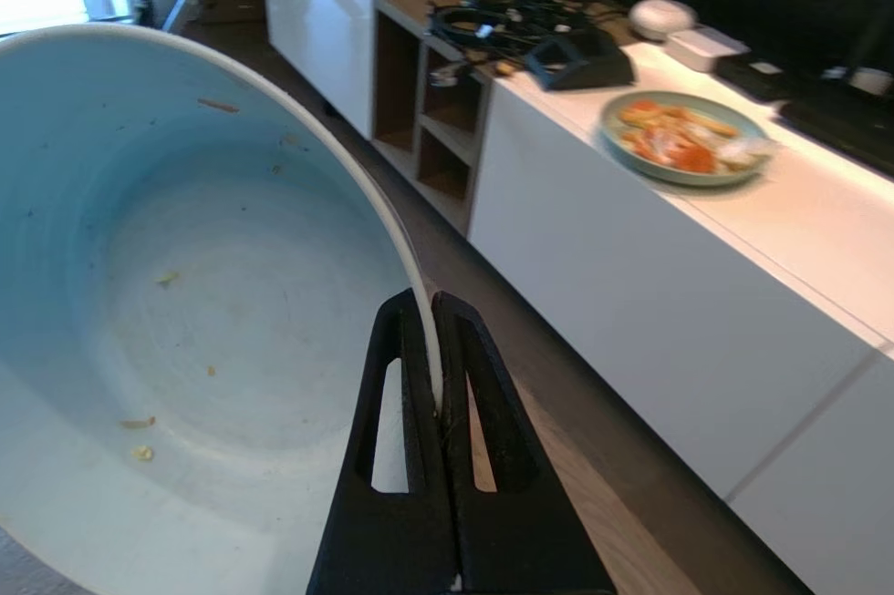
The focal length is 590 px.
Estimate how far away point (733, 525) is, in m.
0.815
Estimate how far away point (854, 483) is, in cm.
56.3
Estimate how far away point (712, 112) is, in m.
0.732
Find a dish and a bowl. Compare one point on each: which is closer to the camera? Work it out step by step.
Dish: pixel (680, 138), depth ≈ 68.1 cm
Bowl: pixel (145, 258), depth ≈ 16.6 cm
Comparison: 16.6 < 68.1
Answer: bowl
